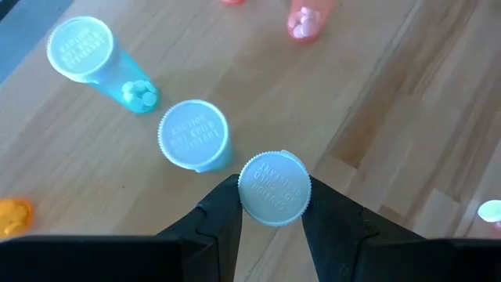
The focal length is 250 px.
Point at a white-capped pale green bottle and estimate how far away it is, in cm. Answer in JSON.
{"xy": [273, 188], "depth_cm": 9.1}
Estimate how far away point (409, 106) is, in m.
0.315
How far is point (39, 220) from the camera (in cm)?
14.7
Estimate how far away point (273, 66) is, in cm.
16.3
